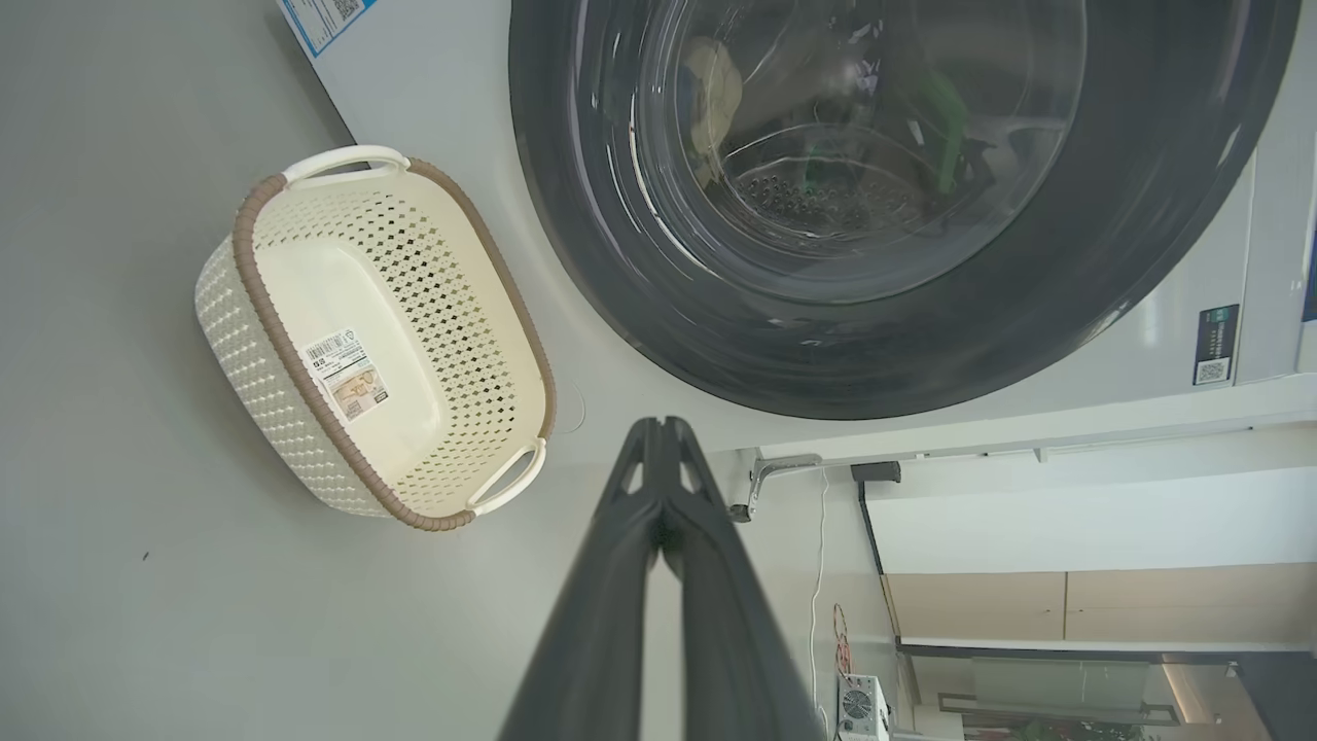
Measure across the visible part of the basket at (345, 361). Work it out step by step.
Actual size ≈ 23.8 cm
Edges: (249, 410), (509, 280)
Apparent size = √((509 − 249)² + (410 − 280)²) = 291 px
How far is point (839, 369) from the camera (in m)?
0.411
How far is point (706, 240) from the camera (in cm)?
44.1
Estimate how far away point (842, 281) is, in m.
0.426
